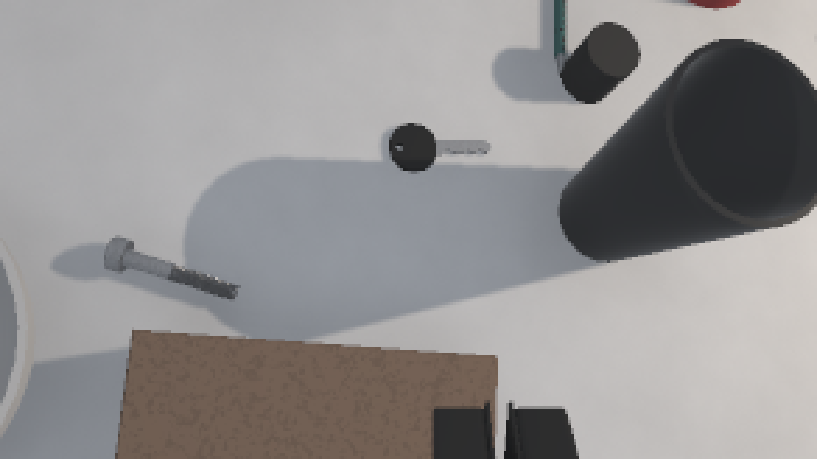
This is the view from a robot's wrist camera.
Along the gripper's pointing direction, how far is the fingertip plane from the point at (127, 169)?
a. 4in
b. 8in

b

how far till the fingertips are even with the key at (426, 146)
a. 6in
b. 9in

b

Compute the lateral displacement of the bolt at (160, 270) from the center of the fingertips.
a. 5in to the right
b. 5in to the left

b

